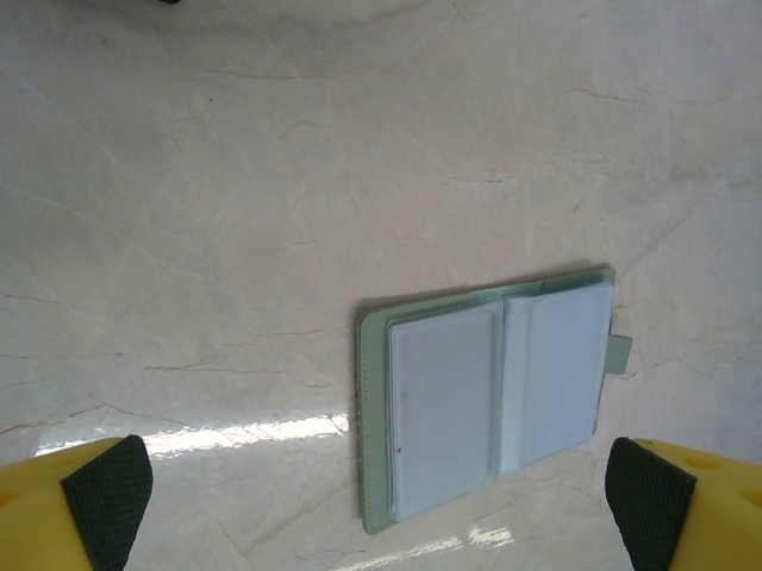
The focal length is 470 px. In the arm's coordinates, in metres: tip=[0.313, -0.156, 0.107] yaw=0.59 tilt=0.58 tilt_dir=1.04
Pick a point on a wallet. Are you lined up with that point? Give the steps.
Wallet: at (480, 381)
Where the gripper would land: (250, 340)
Gap right in the image ≈ 0.102 m
Gap up in the image ≈ -0.035 m
Image right, in the arm's axes = (cos(yaw), sin(yaw)) = (cos(0.59), sin(0.59)) = (0.831, 0.556)
Image up, in the arm's axes = (-sin(yaw), cos(yaw)) = (-0.556, 0.831)
Move = gap right · image right + gap up · image up = 0.102 · (0.831, 0.556) + (-0.035) · (-0.556, 0.831) = (0.104, 0.028) m
Target = tip + move = (0.313, -0.156) + (0.104, 0.028) = (0.417, -0.128) m
Length of the move = √(0.104² + 0.028²) = 0.108 m
Lined up (within 0.02 m)? 0.108 ≥ 0.02, so no
